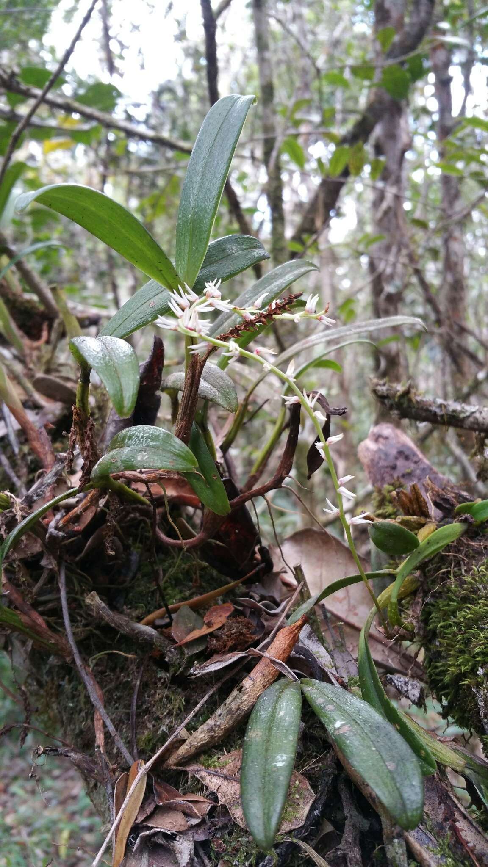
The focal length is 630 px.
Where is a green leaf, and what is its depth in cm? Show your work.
Pixel: (206, 182)
Edge pixels: (182, 279), (233, 95)
Apparent span = sqrt((233 - 182)^2 + (279 - 95)^2) = 191 px
Real span ≈ 9.1 cm
Distance = focal length * real span / apparent span = 630 * 9.1 / 191 = 30.0 cm
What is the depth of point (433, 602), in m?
0.324
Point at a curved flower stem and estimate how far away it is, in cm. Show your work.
Pixel: (327, 456)
Edge pixels: (207, 336), (387, 630)
Apparent span = sqrt((387 - 207)^2 + (630 - 336)^2) = 345 px
Real span ≈ 14.4 cm
Distance = focal length * real span / apparent span = 630 * 14.4 / 345 = 26.3 cm
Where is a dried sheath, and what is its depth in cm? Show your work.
Pixel: (240, 698)
Edge pixels: (180, 764), (305, 617)
Apparent span = sqrt((305 - 180)^2 + (764 - 617)^2) = 193 px
Real span ≈ 8.6 cm
Distance = focal length * real span / apparent span = 630 * 8.6 / 193 = 28.1 cm
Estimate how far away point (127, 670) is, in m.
0.332
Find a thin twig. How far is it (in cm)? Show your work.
Pixel: (86, 670)
Edge pixels: (60, 564), (129, 764)
Apparent span = sqrt((129 - 60)^2 + (764 - 564)^2) = 212 px
Real span ≈ 10.6 cm
Distance = focal length * real span / apparent span = 630 * 10.6 / 212 = 31.5 cm
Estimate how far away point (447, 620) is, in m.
0.312
